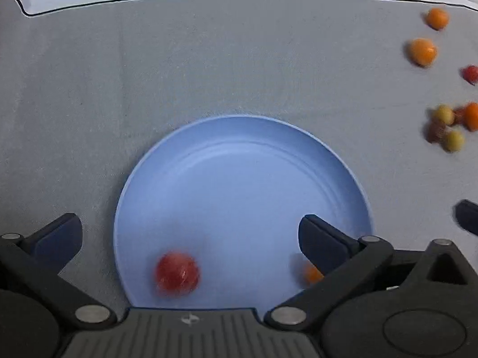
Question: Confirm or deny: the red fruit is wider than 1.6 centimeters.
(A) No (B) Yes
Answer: B

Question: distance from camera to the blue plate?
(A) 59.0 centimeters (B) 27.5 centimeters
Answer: B

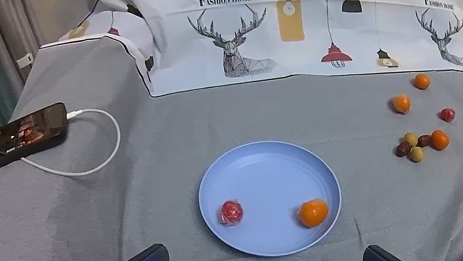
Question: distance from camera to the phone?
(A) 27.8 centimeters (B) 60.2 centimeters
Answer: A

